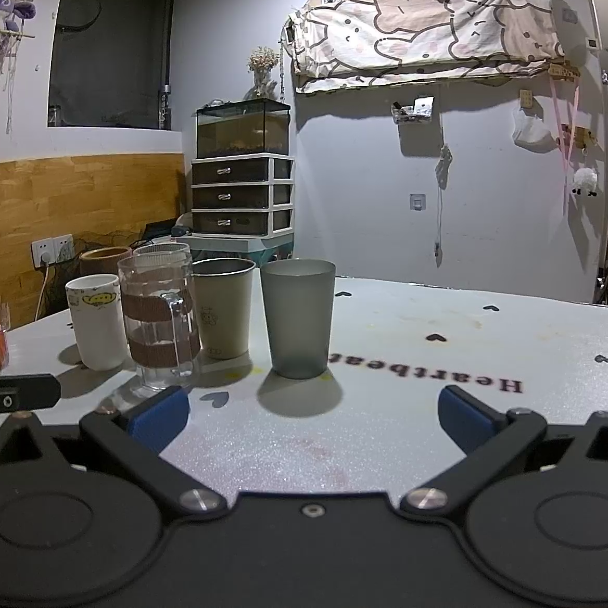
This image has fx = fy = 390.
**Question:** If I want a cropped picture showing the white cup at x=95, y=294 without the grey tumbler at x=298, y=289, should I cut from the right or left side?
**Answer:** right

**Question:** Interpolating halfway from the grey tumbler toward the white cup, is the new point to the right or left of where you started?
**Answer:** left

